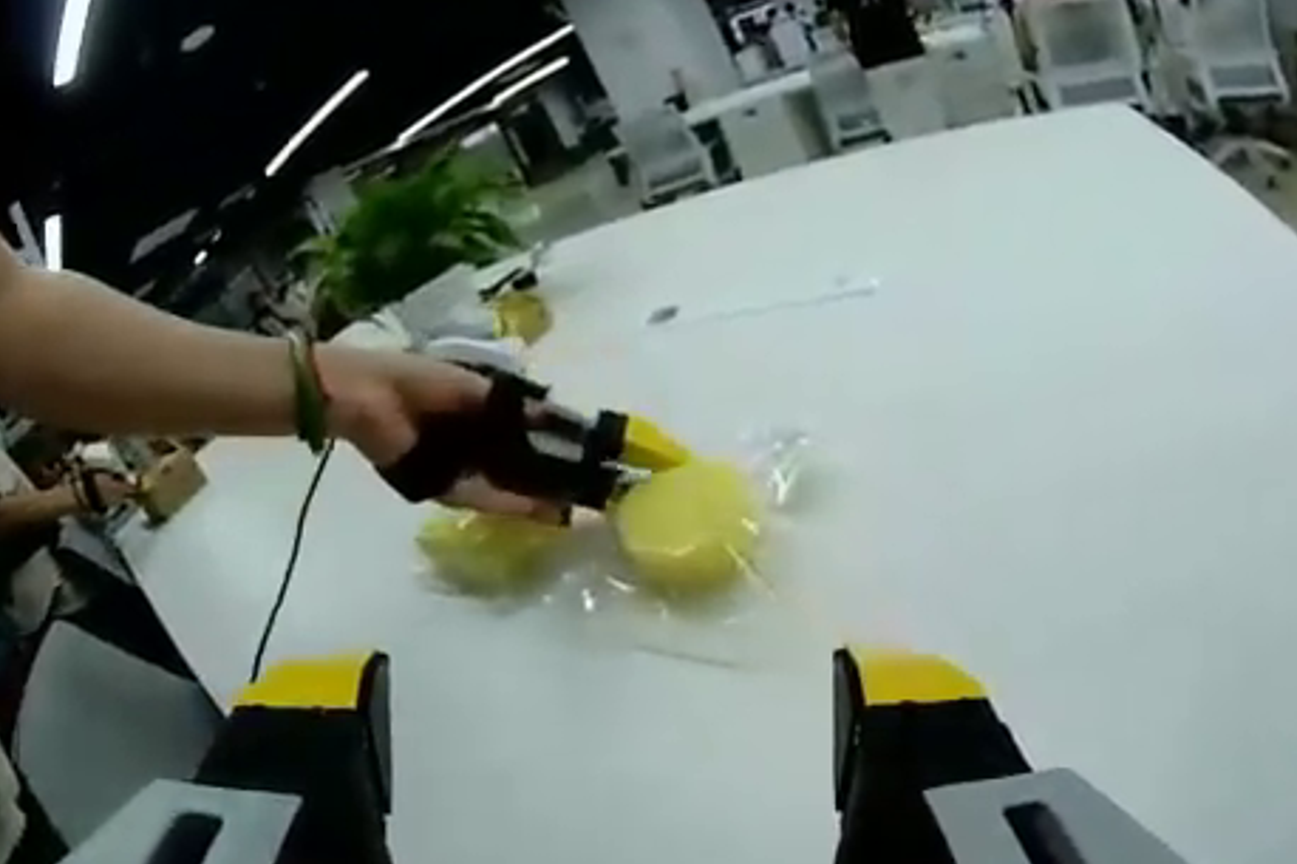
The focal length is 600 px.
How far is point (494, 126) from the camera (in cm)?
515.6
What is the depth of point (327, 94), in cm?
456.0
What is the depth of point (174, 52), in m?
2.576
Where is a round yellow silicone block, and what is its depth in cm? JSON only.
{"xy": [683, 525], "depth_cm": 30.9}
